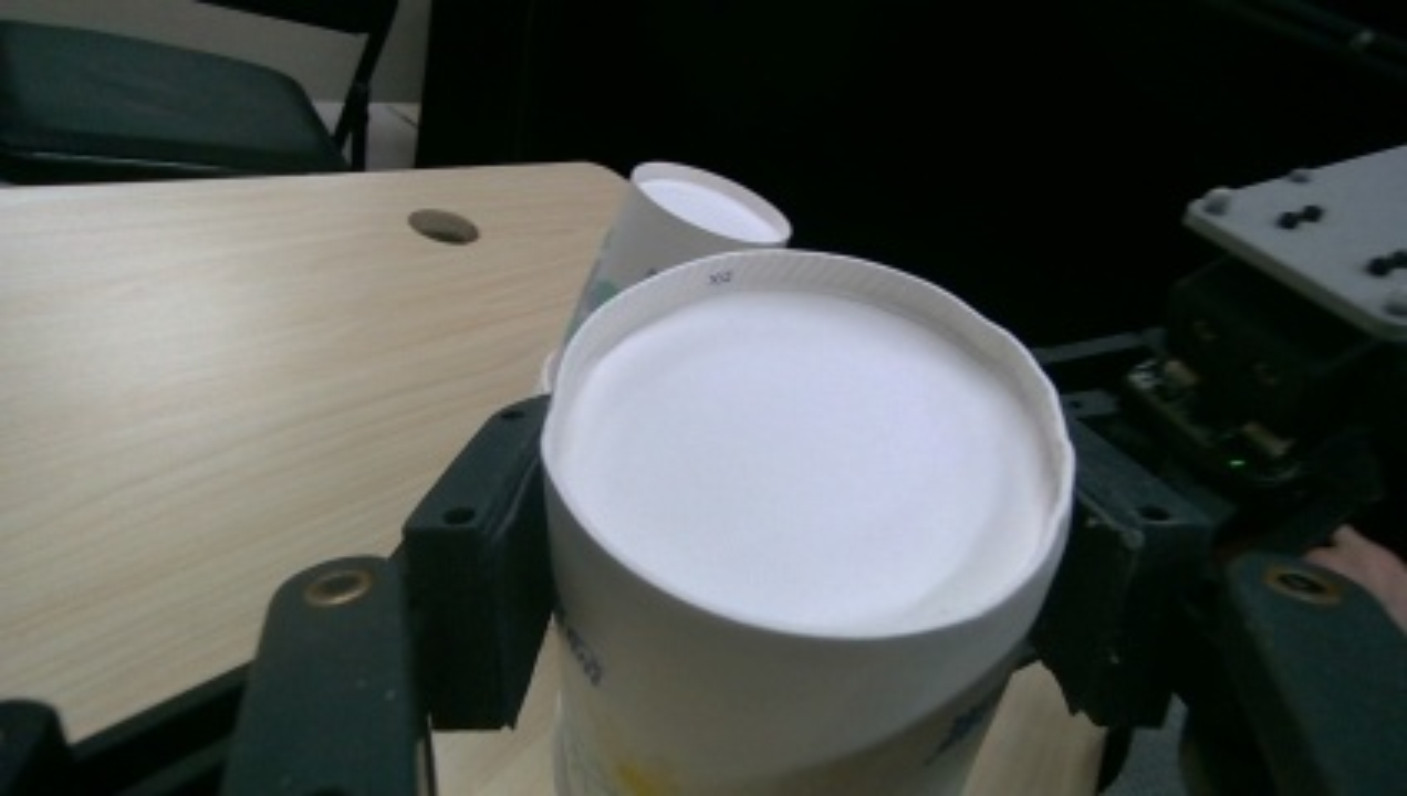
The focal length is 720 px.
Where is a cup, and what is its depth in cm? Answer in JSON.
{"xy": [808, 459], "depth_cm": 8.2}
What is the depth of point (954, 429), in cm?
8.5
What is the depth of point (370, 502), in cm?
30.9
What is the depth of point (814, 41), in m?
1.068
